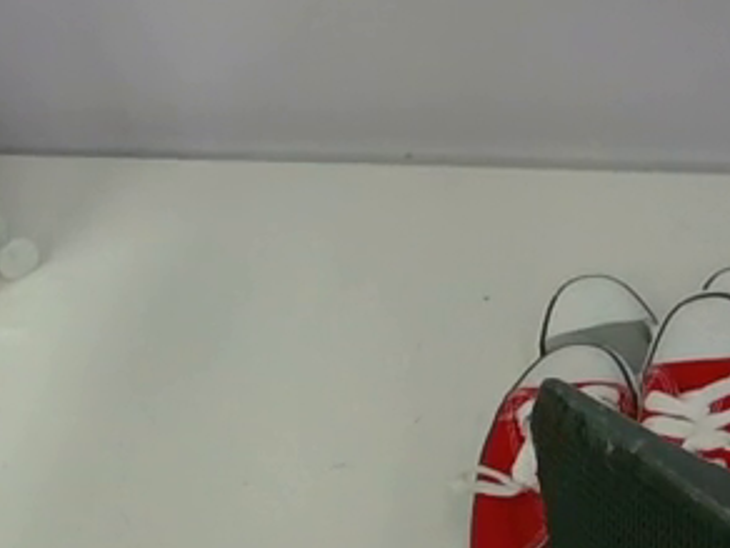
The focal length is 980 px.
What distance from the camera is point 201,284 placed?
2.531 feet

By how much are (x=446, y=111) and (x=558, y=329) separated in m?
0.272

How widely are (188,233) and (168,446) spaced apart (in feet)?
0.731

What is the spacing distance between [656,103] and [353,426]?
1.263 feet

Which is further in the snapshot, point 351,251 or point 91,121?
point 91,121

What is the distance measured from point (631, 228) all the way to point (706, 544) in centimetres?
71.5

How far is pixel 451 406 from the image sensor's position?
0.667 m

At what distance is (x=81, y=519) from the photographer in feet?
2.020

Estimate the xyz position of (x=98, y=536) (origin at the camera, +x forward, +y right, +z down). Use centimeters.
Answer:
(60.6, -16.9, 16.7)

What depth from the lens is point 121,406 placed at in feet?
2.242

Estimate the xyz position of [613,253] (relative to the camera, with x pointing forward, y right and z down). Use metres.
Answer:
(0.765, 0.186, -0.015)

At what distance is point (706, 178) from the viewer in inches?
32.41

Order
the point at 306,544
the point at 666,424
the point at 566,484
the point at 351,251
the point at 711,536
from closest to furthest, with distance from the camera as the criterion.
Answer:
the point at 711,536 → the point at 566,484 → the point at 666,424 → the point at 306,544 → the point at 351,251

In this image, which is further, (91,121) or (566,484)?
(91,121)

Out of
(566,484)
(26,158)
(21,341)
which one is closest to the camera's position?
(566,484)

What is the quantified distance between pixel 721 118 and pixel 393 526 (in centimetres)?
45.4

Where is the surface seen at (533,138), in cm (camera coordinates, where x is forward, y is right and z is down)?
(86.9, 14.4, -11.7)

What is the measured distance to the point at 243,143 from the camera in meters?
0.915

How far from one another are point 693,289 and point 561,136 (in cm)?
19.5

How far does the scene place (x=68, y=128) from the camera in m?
0.931

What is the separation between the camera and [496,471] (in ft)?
1.726

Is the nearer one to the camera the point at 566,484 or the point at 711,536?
the point at 711,536

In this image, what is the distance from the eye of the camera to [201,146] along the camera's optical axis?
3.032 ft
